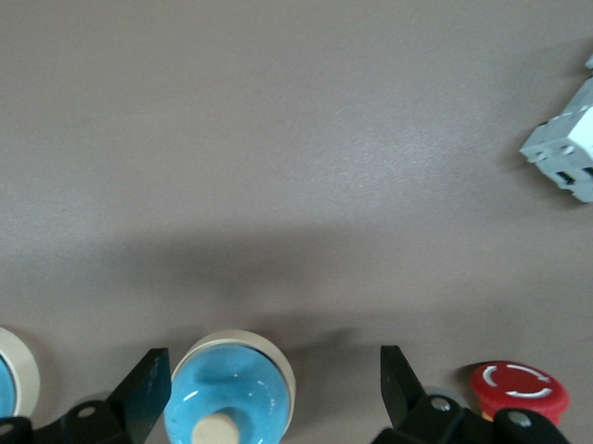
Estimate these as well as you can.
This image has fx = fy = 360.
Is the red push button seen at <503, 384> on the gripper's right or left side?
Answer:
right
